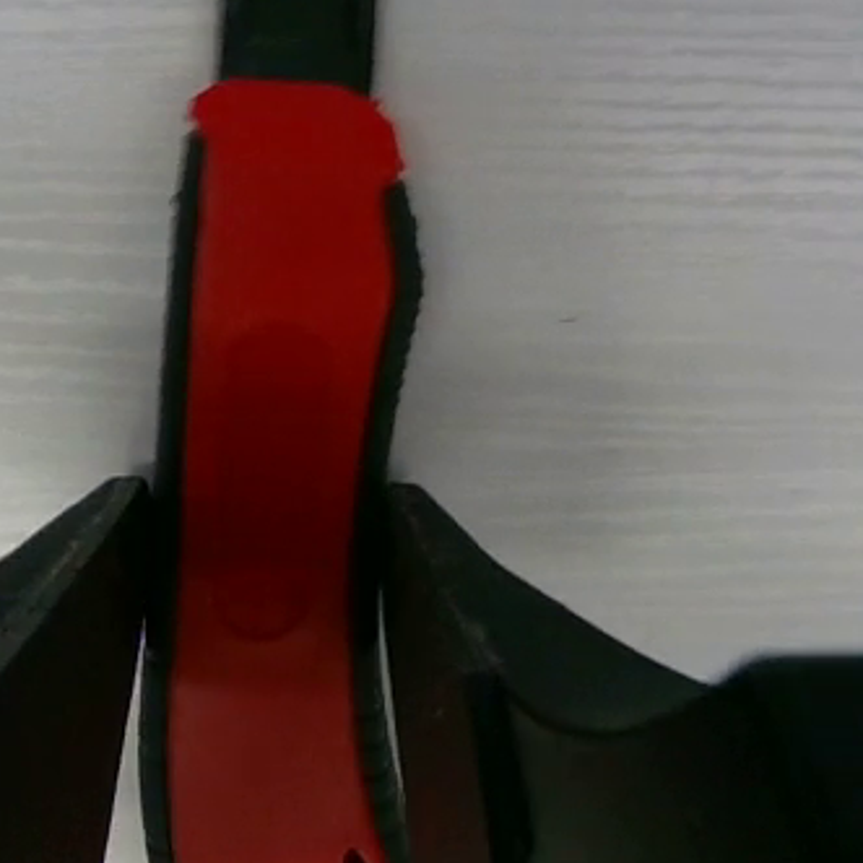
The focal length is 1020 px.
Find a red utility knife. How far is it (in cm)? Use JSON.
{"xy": [274, 833], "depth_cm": 14.0}
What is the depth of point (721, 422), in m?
0.14
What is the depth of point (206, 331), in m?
0.12
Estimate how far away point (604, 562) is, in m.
0.15
